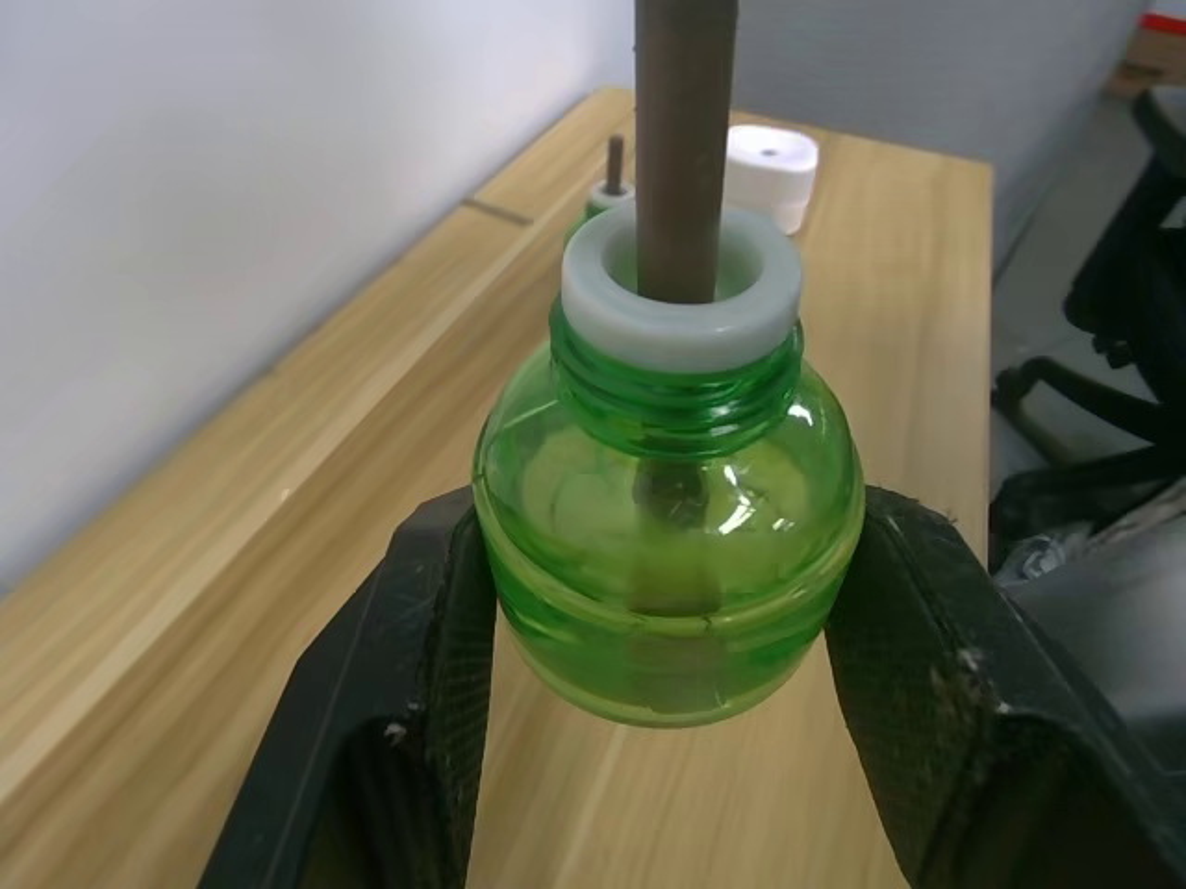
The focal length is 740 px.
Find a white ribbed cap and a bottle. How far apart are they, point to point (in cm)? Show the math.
White ribbed cap: pixel (723, 334), depth ≈ 6.0 cm
Bottle: pixel (669, 491), depth ≈ 6.8 cm
Gap in the image plane ≈ 1.4 cm
Depth gap = 6.8 − 6.0 = 0.8 cm
Total distance = √(gap in the image plane² + depth gap²) = √(1.4² + 0.8²) = 1.6 cm
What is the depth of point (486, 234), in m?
0.370
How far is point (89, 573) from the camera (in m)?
0.225
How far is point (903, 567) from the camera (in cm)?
7.1
